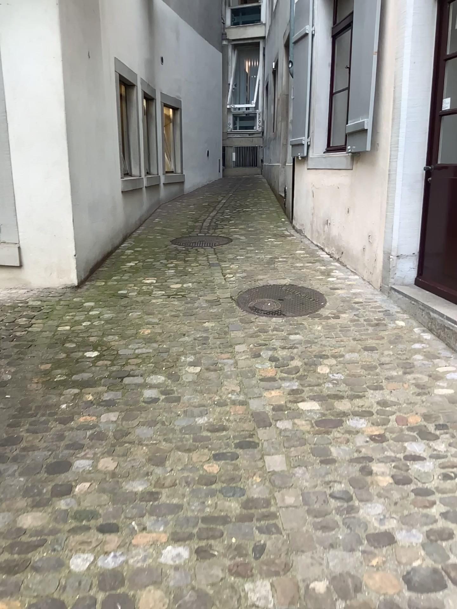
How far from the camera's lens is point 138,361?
313 cm

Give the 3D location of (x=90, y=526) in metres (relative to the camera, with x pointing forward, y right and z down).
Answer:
(1.89, -0.51, 0.85)

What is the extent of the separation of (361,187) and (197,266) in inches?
66.0

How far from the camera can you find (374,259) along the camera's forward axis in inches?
166

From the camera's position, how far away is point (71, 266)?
177 inches

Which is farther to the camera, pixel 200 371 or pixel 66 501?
pixel 200 371

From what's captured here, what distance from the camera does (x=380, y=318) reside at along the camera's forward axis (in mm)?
3600

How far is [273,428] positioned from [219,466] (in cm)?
38

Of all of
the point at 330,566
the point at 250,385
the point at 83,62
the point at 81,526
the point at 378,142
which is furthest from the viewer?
the point at 83,62

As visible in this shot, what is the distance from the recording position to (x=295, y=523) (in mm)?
1869

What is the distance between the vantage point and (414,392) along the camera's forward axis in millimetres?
2680

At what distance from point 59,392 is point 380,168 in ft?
9.65

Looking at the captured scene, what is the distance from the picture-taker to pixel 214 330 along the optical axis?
3.54 m

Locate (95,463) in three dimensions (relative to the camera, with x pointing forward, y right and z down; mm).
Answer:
(2215, -578, 725)

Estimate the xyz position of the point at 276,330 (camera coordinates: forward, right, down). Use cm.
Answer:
(350, 33, 23)

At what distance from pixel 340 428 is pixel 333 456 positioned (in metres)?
0.22

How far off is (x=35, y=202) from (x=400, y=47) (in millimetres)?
3180

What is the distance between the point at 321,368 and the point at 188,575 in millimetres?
1549

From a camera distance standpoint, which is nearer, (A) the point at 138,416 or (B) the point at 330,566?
(B) the point at 330,566

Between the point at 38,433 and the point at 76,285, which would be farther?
the point at 76,285

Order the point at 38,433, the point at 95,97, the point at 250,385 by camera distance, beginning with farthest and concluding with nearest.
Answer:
the point at 95,97
the point at 250,385
the point at 38,433

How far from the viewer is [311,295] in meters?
4.09

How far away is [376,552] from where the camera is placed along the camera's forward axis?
5.72ft
